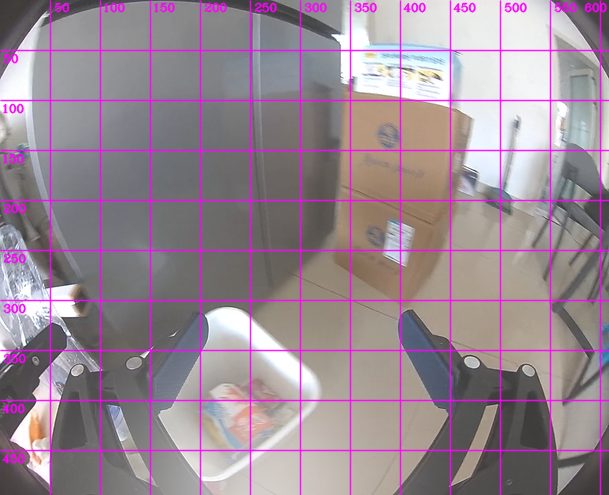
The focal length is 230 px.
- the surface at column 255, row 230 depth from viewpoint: 55cm
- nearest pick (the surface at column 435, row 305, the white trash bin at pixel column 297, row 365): the white trash bin at pixel column 297, row 365
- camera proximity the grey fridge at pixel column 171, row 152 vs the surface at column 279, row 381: the grey fridge at pixel column 171, row 152
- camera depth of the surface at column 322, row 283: 79cm
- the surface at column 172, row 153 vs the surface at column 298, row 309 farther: the surface at column 298, row 309
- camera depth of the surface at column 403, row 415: 42cm
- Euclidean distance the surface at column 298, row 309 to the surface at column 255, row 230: 29cm
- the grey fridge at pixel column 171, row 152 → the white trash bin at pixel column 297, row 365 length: 36cm
